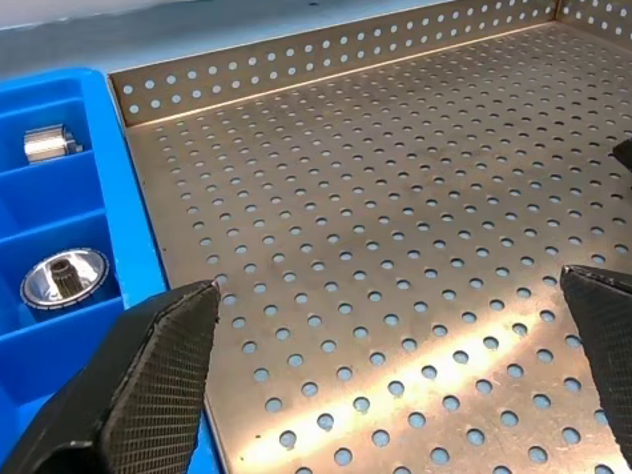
Is the point at (342, 425) more in the foreground than the point at (361, 24)? Yes
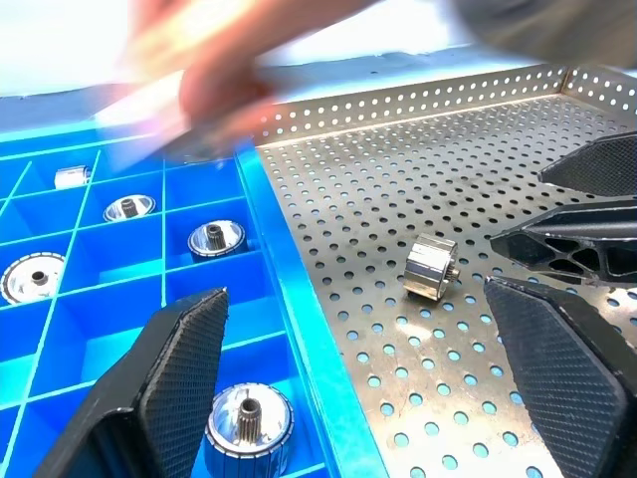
Is the point at (43, 35) more in the foreground than the point at (380, 250)? No
